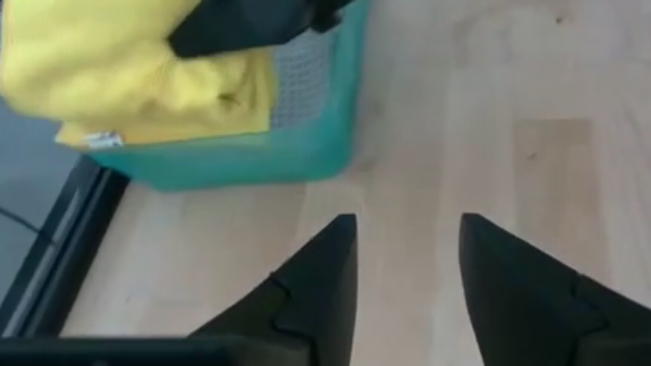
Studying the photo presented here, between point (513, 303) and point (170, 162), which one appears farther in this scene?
point (170, 162)

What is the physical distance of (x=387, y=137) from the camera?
34.3 cm

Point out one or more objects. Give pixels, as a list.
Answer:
- thick roll (122, 59)

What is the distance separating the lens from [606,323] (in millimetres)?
59

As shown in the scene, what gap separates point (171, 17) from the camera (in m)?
0.24

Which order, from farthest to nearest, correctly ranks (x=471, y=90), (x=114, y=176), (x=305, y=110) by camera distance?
(x=114, y=176) > (x=471, y=90) > (x=305, y=110)

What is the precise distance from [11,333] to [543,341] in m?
0.37

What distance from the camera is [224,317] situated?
0.07 metres

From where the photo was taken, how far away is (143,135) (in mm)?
313

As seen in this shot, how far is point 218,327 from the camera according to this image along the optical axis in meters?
0.06

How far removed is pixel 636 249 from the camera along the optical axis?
249 mm

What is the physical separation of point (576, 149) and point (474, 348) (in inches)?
5.39

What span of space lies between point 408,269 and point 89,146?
0.22 metres

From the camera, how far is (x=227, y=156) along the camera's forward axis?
0.33 m

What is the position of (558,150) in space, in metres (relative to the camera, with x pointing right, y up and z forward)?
(0.146, 0.020, 0.293)

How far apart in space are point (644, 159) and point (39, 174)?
2.00m

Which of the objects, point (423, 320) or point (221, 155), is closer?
point (423, 320)

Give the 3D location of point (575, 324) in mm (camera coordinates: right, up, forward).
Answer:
(31, -18, 59)
